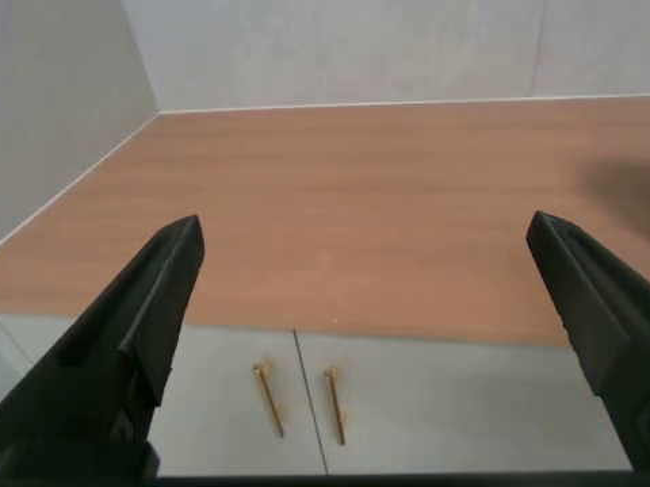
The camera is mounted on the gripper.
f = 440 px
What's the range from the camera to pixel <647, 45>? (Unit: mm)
772 millimetres

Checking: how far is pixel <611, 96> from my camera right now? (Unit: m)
0.834 metres

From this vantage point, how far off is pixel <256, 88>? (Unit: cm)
93.9 centimetres

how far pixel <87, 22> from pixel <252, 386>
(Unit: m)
0.706 metres

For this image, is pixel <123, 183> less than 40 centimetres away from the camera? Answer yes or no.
No

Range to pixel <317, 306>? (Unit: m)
0.465 metres

